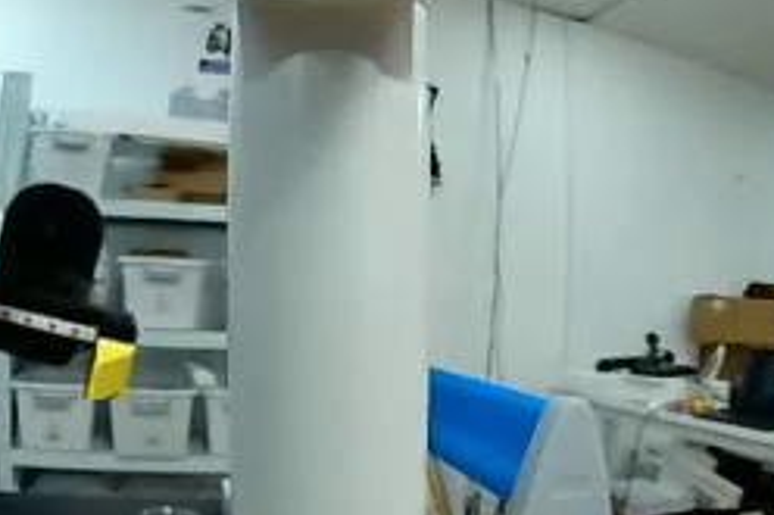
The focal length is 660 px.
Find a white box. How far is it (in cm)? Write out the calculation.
Location: (163, 285)
Edges: (126, 293), (204, 293)
Size in pixels = 204 − 126 = 78 px
Physical size ≈ 25.8 cm
Distance = focal length × physical size ÷ size in pixels = 660 × 25.8 ÷ 78 = 218.3 cm
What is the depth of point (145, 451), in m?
2.065
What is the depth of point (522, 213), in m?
2.995
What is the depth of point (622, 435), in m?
2.983
